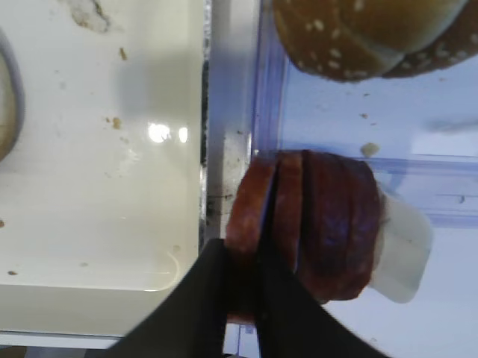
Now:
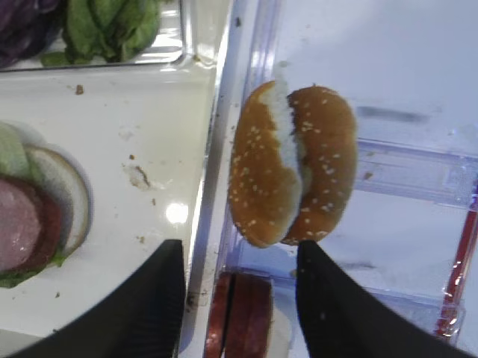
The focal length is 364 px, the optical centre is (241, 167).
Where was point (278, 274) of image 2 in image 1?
[339, 153]
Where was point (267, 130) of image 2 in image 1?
out of view
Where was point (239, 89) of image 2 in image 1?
out of view
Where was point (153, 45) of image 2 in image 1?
out of view
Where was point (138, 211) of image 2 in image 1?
[99, 74]
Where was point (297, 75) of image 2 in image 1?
out of view
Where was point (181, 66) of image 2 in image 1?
out of view
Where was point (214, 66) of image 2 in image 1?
out of view
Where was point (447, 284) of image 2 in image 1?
out of view
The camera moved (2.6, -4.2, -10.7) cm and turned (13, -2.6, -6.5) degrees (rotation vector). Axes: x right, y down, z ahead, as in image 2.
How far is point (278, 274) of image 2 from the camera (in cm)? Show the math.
Match in image 1: (339, 153)
Lens distortion: small
Corrected for the turn = (339, 153) rotated by (-13, 2.6, 6.5) degrees = (355, 249)
Parallax in x = 355 - 278 = 77 px
Pixels from centre = 355 - 241 = 114 px
Depth = (focal length * move right - pixels from centre * move ahead) / parallax = (364 * 2.6 - 114 * (-10.7)) / 77 = (946.4 - (-1219.8)) / 77 = 2166.2 / 77 = 28.1 cm
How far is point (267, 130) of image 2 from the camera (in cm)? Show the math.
Match in image 1: out of view, so can't triangulate
Depth by eye ≈ 17.4 cm
